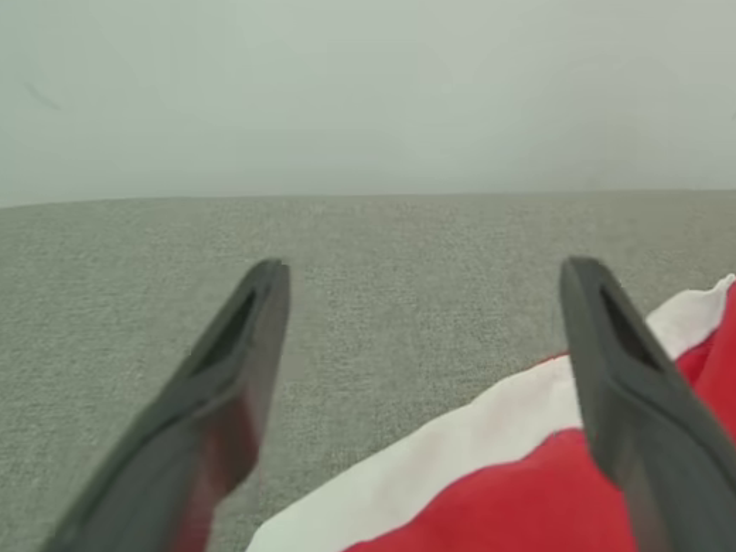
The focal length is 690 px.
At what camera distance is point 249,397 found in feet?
0.278

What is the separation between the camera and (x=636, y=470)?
0.075 metres

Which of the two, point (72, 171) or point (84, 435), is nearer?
point (84, 435)

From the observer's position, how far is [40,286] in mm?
323

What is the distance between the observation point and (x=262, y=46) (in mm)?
506

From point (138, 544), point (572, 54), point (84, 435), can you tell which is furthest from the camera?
point (572, 54)

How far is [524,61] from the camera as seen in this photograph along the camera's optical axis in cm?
51.3

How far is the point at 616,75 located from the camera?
519 mm

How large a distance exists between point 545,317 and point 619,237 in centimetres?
9.1

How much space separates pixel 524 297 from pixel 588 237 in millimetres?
73

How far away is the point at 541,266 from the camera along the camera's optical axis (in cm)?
31.6

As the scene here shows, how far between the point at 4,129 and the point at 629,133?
0.500m

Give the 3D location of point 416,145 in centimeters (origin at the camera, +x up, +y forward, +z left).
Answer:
(10.8, 55.0, -4.0)

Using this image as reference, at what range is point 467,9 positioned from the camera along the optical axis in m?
0.492

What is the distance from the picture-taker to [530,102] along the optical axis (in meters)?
0.531

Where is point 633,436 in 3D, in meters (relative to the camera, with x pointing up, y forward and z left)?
(-0.018, 0.075, -0.030)

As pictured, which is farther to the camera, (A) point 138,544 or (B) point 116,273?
(B) point 116,273

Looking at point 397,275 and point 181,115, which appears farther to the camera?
point 181,115

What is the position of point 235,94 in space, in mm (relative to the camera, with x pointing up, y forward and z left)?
(141, 526, 101)

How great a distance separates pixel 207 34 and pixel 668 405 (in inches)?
19.42

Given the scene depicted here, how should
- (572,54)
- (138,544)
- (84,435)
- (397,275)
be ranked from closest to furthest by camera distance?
(138,544)
(84,435)
(397,275)
(572,54)

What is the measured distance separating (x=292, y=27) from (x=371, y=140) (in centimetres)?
10.6

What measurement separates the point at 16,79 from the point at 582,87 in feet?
1.428
